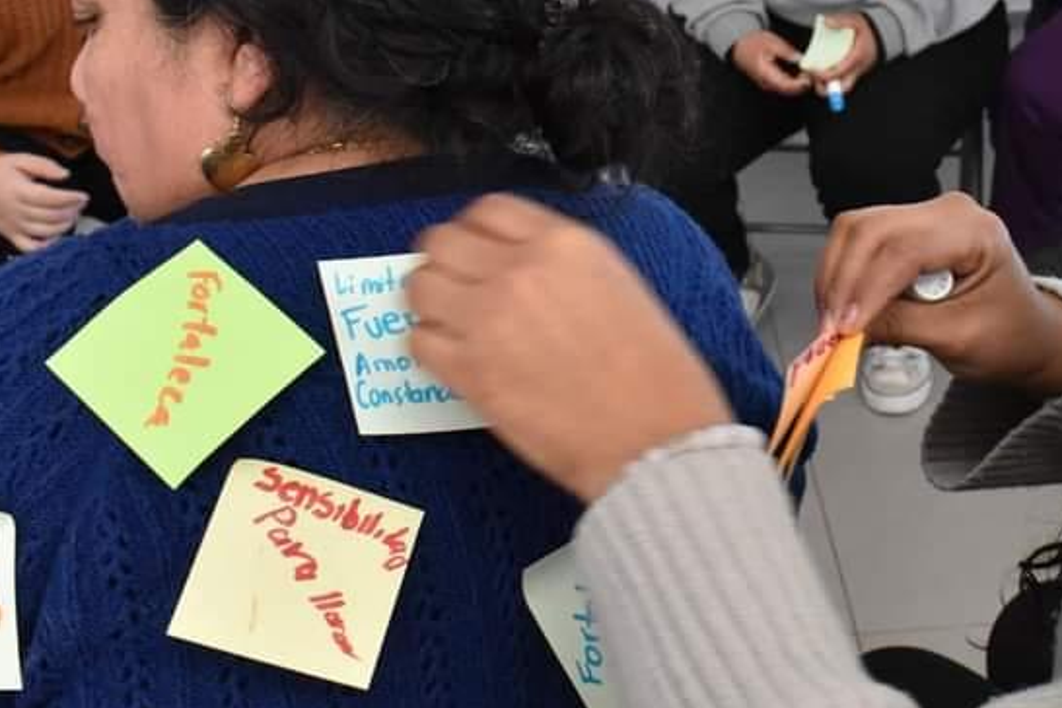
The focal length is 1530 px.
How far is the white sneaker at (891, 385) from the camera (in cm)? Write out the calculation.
Opposite edges: (857, 383), (933, 383)
Actual size across the view: about 12.3 cm
Apparent size = 933 - 857 = 76 px
Distance from the camera = focal length * actual size / apparent size = 1530 * 12.3 / 76 = 247.6 cm
